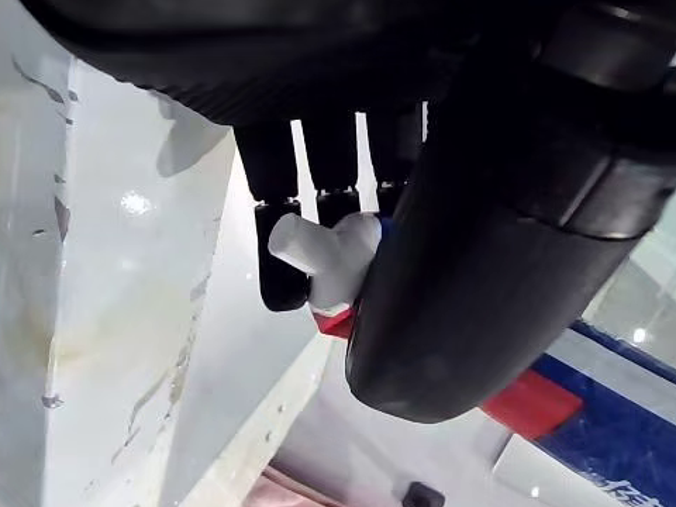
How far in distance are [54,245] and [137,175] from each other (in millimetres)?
27

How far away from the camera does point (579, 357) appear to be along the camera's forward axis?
0.086 metres

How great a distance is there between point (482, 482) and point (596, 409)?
0.716m

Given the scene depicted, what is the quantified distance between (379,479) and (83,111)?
0.771 meters

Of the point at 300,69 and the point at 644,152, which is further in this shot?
the point at 300,69

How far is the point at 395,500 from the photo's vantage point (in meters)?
0.737

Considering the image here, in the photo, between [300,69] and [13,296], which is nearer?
[300,69]

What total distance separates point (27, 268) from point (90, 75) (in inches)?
2.11

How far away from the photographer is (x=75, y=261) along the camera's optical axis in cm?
11.8

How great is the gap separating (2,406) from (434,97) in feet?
0.498

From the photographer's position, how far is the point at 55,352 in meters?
0.126

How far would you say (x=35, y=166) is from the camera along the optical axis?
0.351 ft

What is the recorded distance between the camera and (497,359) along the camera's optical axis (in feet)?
0.199

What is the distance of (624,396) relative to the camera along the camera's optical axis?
0.081m

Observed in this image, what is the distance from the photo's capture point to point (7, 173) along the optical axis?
0.110 metres

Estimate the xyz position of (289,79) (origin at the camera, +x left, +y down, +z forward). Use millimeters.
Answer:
(7, -27, 67)

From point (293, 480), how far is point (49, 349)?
2.504 ft

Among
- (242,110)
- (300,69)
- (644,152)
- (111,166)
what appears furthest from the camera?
(111,166)

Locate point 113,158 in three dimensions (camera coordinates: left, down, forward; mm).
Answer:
(57, -24, 114)

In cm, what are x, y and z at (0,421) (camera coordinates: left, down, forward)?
(10.3, 5.1, 14.0)

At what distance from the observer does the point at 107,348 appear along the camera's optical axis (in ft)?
0.482

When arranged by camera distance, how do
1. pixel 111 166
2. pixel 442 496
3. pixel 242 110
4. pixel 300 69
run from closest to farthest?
pixel 300 69 < pixel 242 110 < pixel 111 166 < pixel 442 496

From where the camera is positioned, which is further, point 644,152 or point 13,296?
point 13,296
